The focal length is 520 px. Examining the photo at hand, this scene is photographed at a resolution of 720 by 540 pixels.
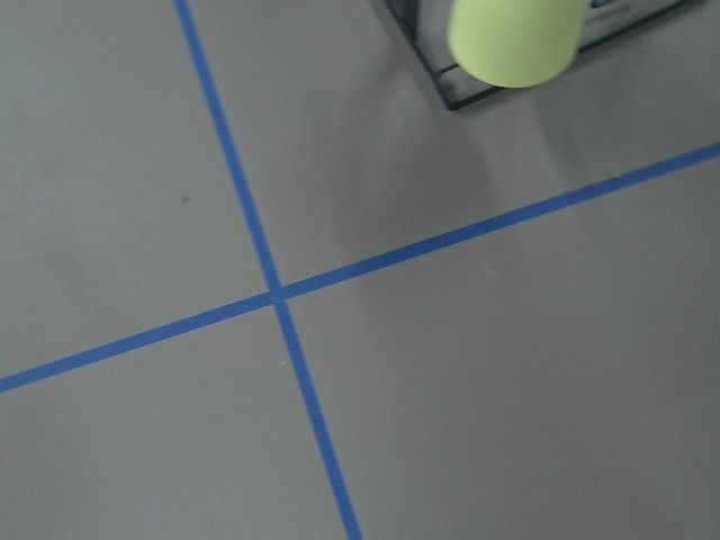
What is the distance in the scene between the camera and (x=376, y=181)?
0.396 meters

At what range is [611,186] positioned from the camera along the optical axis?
38.9cm

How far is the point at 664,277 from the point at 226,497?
1.181ft

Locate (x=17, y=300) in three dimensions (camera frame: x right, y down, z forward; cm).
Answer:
(-26.4, 2.2, 40.1)

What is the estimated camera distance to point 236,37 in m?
0.409

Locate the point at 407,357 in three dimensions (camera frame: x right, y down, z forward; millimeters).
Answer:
(35, 63, 386)

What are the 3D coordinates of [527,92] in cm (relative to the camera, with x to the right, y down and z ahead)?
(12.7, -13.6, 39.6)

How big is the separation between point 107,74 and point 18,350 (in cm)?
22.5

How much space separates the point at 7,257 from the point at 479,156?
0.372m

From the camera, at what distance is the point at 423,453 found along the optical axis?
381 millimetres

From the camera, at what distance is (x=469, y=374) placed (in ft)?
1.258

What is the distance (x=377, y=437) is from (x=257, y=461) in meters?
0.091

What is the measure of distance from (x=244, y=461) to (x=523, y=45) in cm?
33.2

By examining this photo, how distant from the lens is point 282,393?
38.8 cm

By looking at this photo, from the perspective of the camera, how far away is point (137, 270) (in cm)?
39.9

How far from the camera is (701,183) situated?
386 mm

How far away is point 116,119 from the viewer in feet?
1.341

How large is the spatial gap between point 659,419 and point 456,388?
147mm
